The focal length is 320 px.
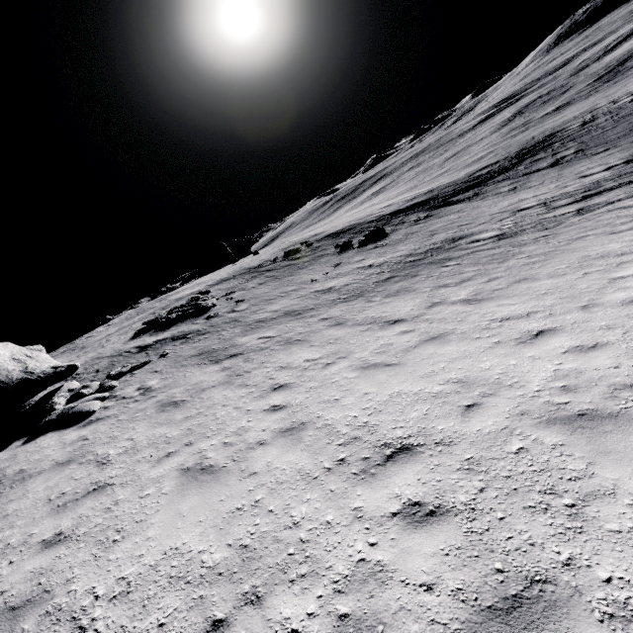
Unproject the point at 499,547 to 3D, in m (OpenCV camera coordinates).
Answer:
(1.69, 2.13, 2.92)

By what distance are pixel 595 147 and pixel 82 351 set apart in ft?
127

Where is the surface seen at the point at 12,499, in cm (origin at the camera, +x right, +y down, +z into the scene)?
(-657, 396, 684)

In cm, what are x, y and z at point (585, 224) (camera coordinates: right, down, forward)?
(1093, -376, 1288)

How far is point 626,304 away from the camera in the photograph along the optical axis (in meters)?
6.32

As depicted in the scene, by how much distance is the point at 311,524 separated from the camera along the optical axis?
3.91 m

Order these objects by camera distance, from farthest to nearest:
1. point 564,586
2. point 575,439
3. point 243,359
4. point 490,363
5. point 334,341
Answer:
point 243,359 > point 334,341 > point 490,363 > point 575,439 > point 564,586

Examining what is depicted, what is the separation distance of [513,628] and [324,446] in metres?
3.19

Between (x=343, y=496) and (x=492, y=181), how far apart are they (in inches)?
1210

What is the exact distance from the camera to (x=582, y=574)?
8.29 feet

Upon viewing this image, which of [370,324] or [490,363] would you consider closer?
[490,363]

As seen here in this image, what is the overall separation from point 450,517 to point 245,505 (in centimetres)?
279

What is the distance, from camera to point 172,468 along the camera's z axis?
6133 mm

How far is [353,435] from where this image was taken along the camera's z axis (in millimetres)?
5281

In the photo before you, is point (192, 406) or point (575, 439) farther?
point (192, 406)

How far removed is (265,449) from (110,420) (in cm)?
635

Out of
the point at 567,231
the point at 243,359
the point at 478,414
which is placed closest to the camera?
the point at 478,414

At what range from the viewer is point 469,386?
5543 millimetres

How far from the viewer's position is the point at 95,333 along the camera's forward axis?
32625 mm

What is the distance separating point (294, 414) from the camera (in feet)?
21.6

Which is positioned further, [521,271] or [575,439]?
[521,271]

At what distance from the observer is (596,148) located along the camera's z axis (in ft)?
71.1

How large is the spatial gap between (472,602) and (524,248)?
44.5 ft
